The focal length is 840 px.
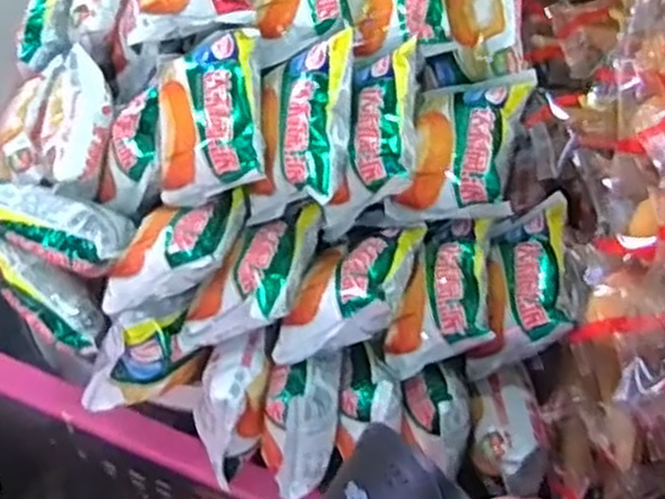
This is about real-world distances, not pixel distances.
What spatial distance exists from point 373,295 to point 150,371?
0.134 m

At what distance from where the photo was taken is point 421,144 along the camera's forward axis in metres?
0.483

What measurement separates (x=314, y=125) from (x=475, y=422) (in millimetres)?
190

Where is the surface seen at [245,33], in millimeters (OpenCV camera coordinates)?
(-47, -120, 473)

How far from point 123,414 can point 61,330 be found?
0.092m

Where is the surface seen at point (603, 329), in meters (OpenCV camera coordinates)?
(0.140, 0.041, 0.426)

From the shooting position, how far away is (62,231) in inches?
18.85

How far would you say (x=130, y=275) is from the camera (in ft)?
1.540

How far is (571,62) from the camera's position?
502 millimetres

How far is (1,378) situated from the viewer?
1.927 feet

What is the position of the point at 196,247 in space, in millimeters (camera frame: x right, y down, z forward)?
(-71, -1, 453)

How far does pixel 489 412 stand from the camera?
0.475 metres

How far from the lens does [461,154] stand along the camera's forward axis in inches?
18.48

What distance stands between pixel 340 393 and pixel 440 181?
5.17 inches

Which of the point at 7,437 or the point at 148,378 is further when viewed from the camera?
the point at 7,437

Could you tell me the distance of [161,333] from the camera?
0.482 m

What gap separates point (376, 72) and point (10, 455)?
73.2 centimetres

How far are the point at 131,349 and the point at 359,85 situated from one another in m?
0.193

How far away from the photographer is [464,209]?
46.9cm
